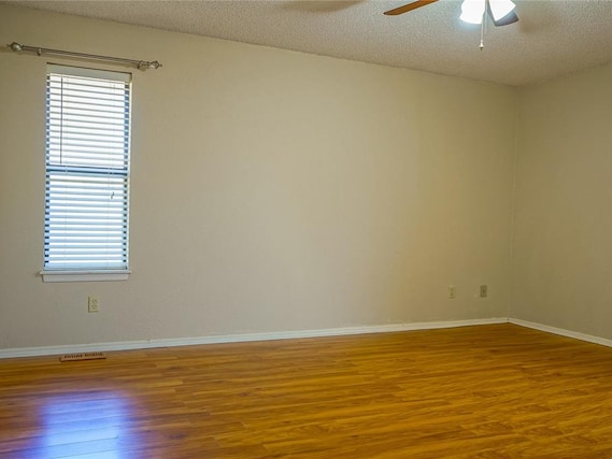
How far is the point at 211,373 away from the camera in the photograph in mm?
3712

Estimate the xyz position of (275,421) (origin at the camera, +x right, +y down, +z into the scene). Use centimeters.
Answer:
(-15, 96, 284)

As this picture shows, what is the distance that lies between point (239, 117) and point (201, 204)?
78cm

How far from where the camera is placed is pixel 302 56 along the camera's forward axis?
16.0 ft

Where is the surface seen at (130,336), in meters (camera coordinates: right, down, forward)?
(-1.33, 0.82, 4.36)

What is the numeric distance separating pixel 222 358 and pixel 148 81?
2151 mm

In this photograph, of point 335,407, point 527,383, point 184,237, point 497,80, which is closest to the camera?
point 335,407

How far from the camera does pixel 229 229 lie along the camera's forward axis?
4.66 meters

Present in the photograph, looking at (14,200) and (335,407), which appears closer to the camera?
(335,407)

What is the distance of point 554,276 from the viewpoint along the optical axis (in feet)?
17.7

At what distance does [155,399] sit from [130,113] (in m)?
2.20

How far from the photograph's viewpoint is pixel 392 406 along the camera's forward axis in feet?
10.2

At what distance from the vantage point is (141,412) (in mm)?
2941

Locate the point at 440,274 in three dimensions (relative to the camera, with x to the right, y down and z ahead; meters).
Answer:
(1.31, 0.44, 5.53)

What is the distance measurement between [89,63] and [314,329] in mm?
2769

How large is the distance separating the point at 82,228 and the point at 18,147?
696mm

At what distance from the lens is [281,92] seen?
4803 mm

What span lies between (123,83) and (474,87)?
3357mm

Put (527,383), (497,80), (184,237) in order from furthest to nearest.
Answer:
(497,80)
(184,237)
(527,383)

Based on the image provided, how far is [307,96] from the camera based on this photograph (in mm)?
4903

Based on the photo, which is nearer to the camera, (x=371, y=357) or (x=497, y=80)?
(x=371, y=357)

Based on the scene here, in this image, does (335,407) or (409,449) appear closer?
(409,449)

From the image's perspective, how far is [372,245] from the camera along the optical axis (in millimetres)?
5207
